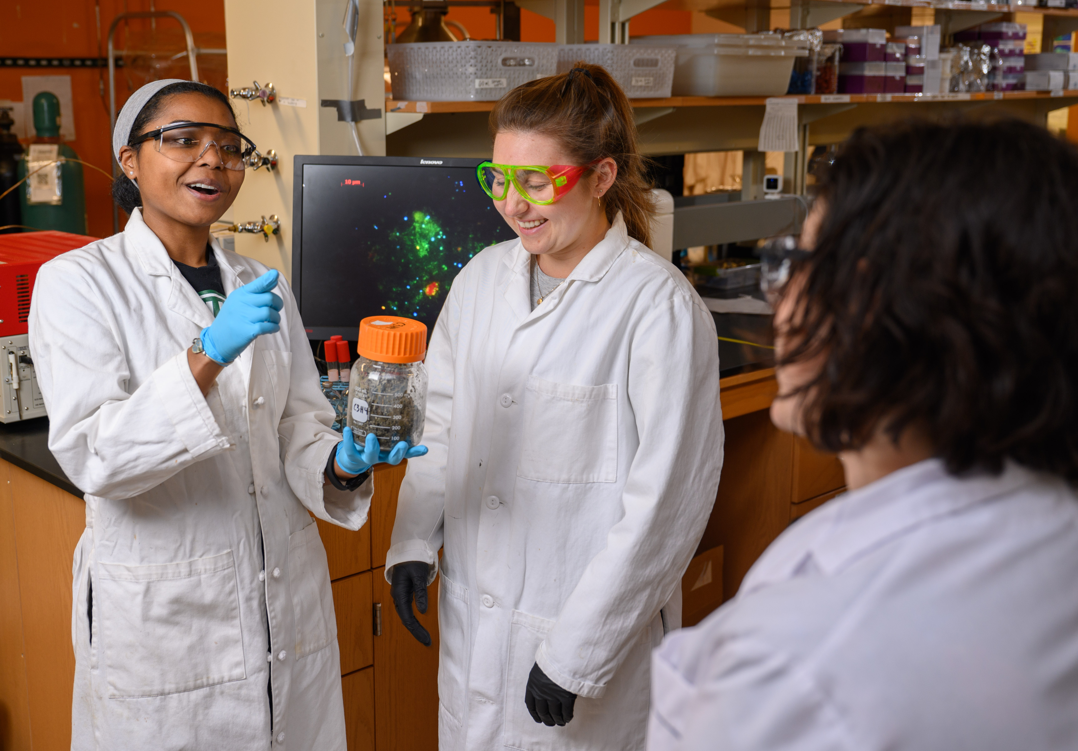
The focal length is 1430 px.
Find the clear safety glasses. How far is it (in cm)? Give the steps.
Location: (203, 141)
Edge pixels: (139, 136), (260, 154)
Size in pixels = √((260 - 139)² + (154 - 136)²) = 122 px
True size ≈ 17.1 cm
Distance from the camera = focal length × true size / size in pixels = 1430 × 17.1 / 122 = 200.4 cm
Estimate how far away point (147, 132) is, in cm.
199.7
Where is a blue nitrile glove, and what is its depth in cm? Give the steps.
Location: (244, 319)
Edge pixels: (209, 358), (278, 275)
Size in pixels = √((278 - 209)² + (358 - 275)²) = 108 px
True size ≈ 13.8 cm
Distance from the camera = focal length × true size / size in pixels = 1430 × 13.8 / 108 = 182.7 cm
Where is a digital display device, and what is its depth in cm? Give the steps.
Location: (383, 236)
Edge pixels: (292, 275), (486, 195)
Size in pixels = √((486 - 292)² + (275 - 195)²) = 210 px
True size ≈ 39.9 cm
Distance from the camera = focal length × true size / size in pixels = 1430 × 39.9 / 210 = 271.7 cm
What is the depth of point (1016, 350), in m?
1.332
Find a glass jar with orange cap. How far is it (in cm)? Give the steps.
Location: (388, 382)
Edge pixels: (385, 450), (393, 316)
Size in pixels = √((393 - 385)² + (450 - 316)²) = 134 px
True size ≈ 18.1 cm
Distance from the camera = focal length × true size / size in pixels = 1430 × 18.1 / 134 = 193.2 cm
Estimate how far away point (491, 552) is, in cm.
208.3
